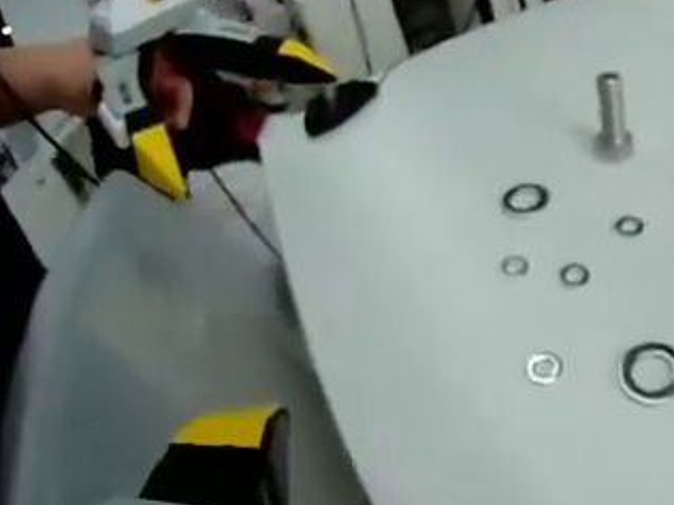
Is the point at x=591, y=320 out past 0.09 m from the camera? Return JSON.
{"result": true}
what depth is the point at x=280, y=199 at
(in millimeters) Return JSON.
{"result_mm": 459}
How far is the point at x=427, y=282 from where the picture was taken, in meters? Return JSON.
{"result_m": 0.291}
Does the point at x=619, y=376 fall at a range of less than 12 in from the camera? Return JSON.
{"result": true}
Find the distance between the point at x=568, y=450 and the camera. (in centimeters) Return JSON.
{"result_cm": 17.5}
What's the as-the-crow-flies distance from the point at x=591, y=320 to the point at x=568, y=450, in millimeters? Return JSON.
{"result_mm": 75}
